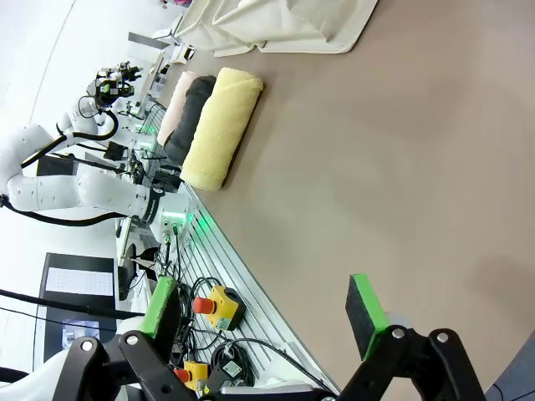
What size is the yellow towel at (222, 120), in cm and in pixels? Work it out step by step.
Physical span ~ 20.8 cm
Endpoints: (195, 187), (243, 72)
Span in the image = sqrt((243 - 195)**2 + (187 - 72)**2) = 125 px
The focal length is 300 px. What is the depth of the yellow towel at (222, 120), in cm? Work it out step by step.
Depth = focal length * physical span / span in the image = 300 * 20.8 / 125 = 49.9 cm
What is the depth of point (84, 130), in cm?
98.9
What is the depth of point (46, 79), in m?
3.705
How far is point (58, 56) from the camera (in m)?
3.653
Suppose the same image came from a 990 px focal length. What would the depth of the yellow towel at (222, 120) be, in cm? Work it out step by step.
Depth = focal length * physical span / span in the image = 990 * 20.8 / 125 = 164.7 cm
